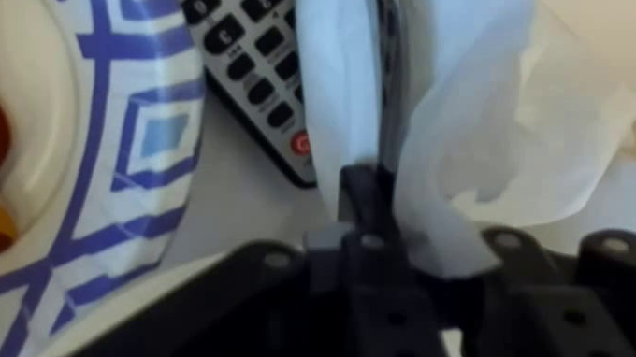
| 3D distance between the surface at <252, 85> and the surface at <224, 232> | 49 mm. |
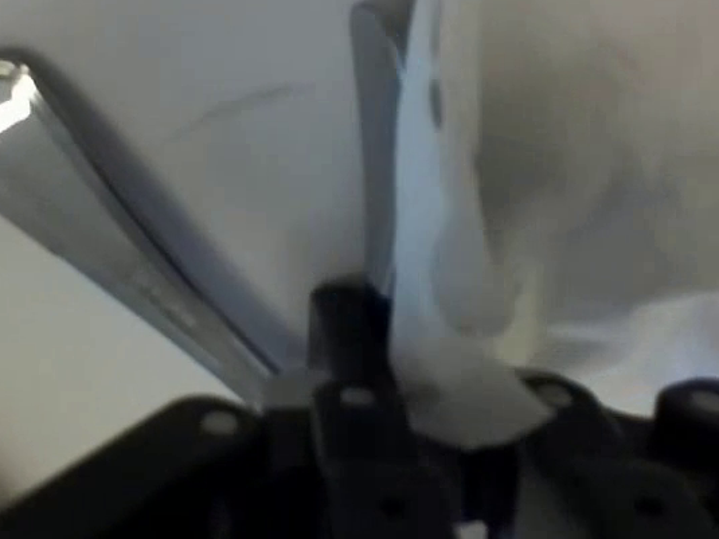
| 3D distance between the surface at <465, 12> and the surface at <73, 82> | 58 mm. |
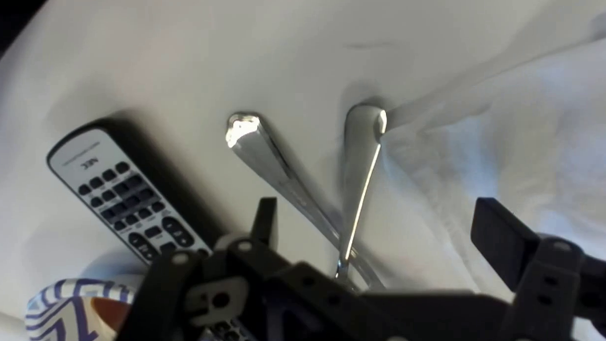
| 3D distance between the surface at <454, 230> and the surface at <540, 309> | 112 mm. |
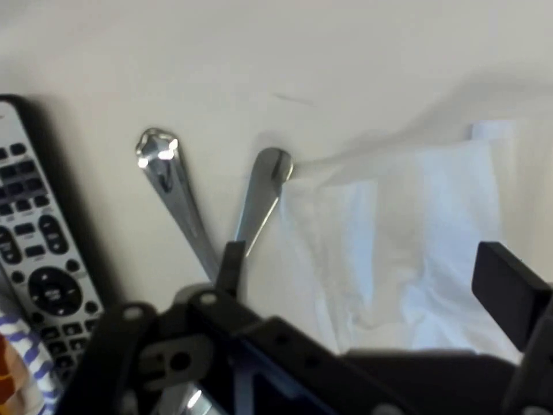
| 3D distance between the surface at <186, 309> and the surface at <270, 335> | 31 mm. |
